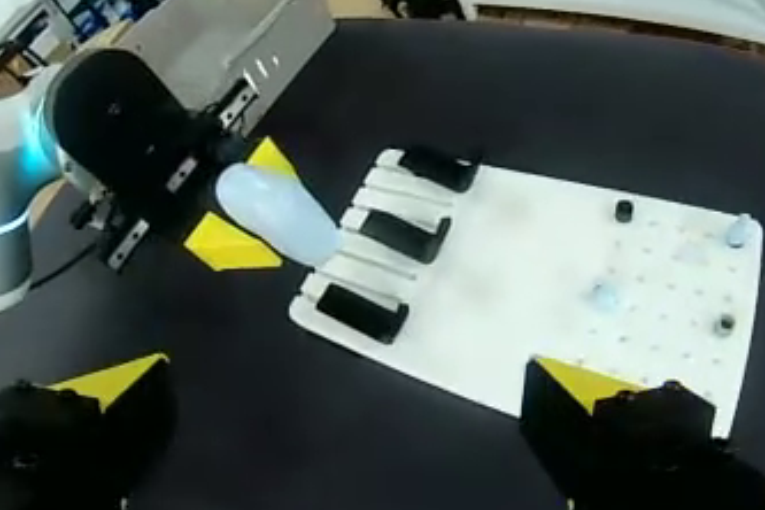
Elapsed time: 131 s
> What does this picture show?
A robot arm with yellow fingertips holds a pale blue rounded object beside a white board with black clips and small pegs on a dark table, seen from above another open gripper.
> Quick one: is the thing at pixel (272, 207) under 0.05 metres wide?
yes
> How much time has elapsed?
131 s
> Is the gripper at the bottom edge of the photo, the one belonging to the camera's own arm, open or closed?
Open
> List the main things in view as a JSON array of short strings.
["robot arm", "gripper with yellow fingertips", "pale blue rounded object", "white board", "black clips on the board", "small dark pegs", "dark tabletop"]
